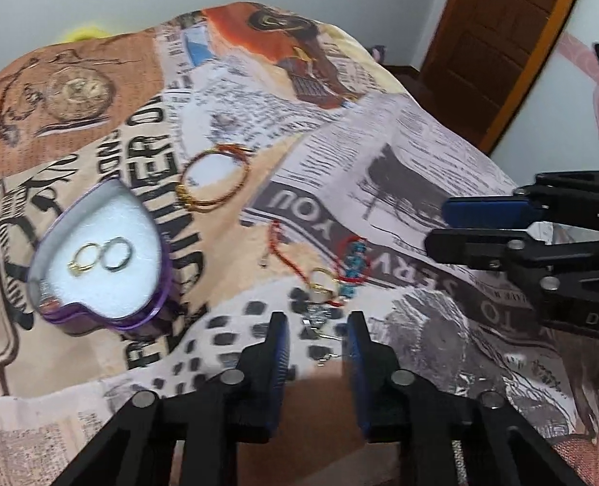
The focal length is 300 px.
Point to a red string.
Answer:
(275,248)

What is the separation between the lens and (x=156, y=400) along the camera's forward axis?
0.068 m

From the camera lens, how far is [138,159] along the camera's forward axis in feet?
0.699

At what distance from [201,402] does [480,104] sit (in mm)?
2051

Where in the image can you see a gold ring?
(321,281)

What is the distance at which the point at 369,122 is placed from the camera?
0.269m

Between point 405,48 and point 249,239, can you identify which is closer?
point 249,239

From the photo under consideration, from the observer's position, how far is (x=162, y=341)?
0.151 metres

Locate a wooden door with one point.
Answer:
(507, 22)

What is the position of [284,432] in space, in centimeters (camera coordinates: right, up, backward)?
(-0.7, -7.3, -9.8)

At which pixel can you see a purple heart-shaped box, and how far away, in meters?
(101, 259), 0.149 meters

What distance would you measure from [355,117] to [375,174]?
9.8 cm

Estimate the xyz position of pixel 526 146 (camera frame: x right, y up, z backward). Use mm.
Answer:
(896, 395, -883)

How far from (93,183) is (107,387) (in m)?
0.155

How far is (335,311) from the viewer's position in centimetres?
14.0

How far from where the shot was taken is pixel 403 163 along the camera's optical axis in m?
0.248

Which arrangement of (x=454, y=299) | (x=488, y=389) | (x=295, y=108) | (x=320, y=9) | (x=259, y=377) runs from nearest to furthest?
(x=259, y=377), (x=488, y=389), (x=454, y=299), (x=295, y=108), (x=320, y=9)

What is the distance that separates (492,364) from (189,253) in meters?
0.185

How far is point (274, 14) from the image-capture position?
0.521 m

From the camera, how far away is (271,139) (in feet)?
0.718

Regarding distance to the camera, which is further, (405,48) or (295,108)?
(405,48)
